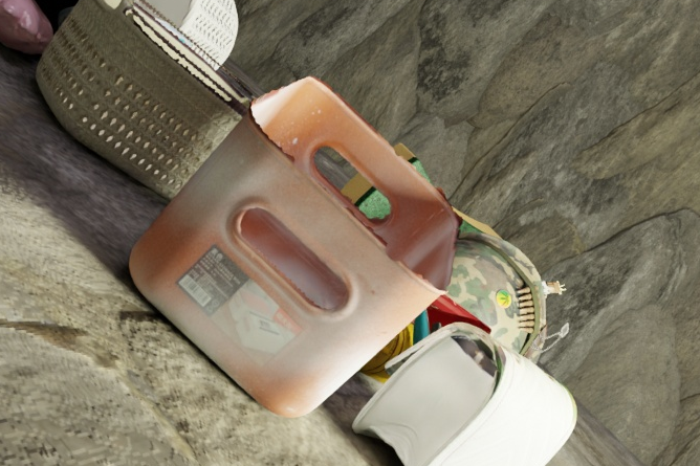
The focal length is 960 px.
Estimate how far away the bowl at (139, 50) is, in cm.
104.3
